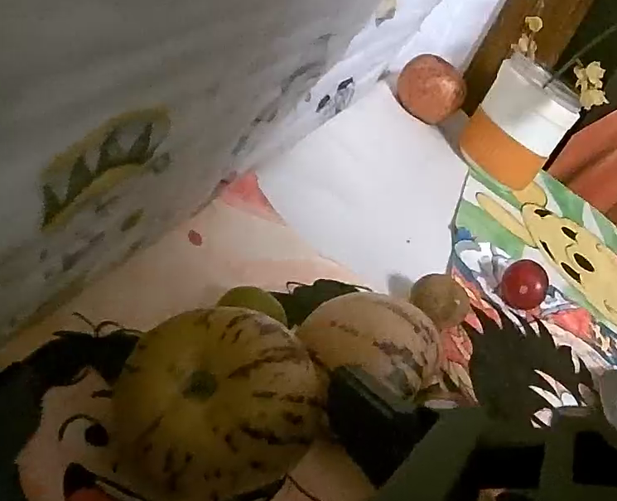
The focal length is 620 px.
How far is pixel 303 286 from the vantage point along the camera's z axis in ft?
0.873

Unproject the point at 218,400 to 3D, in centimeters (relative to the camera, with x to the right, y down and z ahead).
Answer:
(-2.0, 3.5, 13.8)

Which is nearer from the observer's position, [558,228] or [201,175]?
[201,175]

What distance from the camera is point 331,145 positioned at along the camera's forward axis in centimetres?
39.5

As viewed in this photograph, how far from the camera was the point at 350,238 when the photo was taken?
12.54 inches

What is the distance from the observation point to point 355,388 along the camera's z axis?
135 mm

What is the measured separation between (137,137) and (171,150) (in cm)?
2.1

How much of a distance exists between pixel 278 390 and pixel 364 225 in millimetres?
207

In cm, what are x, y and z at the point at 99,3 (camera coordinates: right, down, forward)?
(-2.6, -3.2, 7.2)

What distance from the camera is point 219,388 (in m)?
0.139

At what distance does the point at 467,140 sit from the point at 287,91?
0.368m

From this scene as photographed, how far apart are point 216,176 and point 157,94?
0.287 ft

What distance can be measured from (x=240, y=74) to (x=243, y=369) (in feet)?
0.224

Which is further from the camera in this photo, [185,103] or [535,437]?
[185,103]

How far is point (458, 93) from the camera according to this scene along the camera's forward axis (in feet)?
1.746

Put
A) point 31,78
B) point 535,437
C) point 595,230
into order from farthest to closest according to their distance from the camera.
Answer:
point 595,230 > point 535,437 > point 31,78

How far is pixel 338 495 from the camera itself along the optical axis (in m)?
0.189

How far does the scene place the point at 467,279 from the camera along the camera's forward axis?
352mm

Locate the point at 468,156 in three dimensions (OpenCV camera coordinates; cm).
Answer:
(14.2, -8.0, 52.6)

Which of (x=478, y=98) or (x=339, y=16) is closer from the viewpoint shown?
(x=339, y=16)

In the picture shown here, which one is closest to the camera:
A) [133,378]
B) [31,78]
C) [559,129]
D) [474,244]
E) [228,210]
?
[31,78]

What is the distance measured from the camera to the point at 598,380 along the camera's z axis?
12.96 inches

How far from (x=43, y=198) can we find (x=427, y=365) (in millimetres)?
134
